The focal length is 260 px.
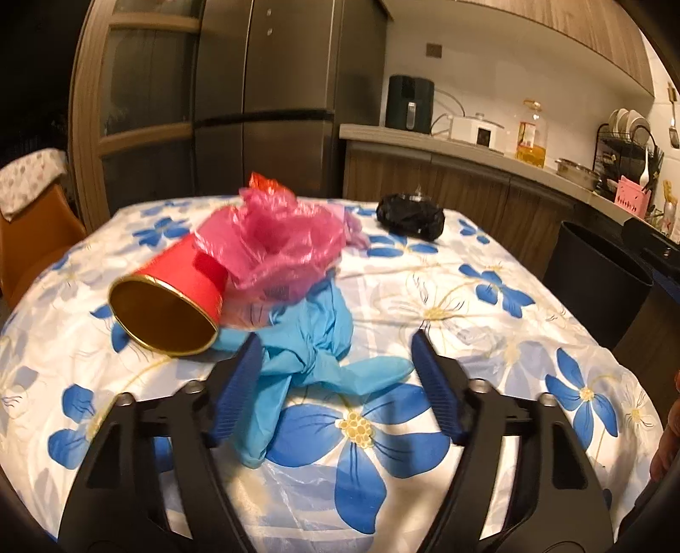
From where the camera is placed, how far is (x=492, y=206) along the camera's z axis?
0.770 meters

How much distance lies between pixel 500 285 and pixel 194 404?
0.308 metres

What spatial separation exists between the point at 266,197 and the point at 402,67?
4.699 ft

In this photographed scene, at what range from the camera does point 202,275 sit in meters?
0.144

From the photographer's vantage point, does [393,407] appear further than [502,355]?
No

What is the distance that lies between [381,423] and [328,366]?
0.148 feet

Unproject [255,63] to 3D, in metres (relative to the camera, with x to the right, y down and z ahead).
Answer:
(-0.305, -0.774, 0.701)

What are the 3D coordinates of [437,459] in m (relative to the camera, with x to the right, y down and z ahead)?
(0.055, 0.103, 0.106)

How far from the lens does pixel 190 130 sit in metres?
0.989

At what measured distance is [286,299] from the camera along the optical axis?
0.174 m

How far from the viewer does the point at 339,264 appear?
0.844ft

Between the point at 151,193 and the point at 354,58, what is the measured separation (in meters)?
1.061

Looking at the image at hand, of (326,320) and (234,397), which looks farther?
(326,320)

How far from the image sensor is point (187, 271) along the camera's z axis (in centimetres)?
13.6

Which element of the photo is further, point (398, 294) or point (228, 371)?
point (398, 294)

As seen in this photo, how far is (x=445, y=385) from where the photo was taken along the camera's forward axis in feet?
0.247

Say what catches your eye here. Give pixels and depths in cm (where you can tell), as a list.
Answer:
- crumpled blue glove [310, 345]: 13.8 cm
- orange chair [30, 238]
- pink plastic bag [276, 243]: 18.0 cm
- black crumpled bag [410, 217]: 32.5 cm
- red wrapper [264, 183]
- flowered tablecloth [489, 340]: 17.8 cm

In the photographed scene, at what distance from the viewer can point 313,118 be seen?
756 mm
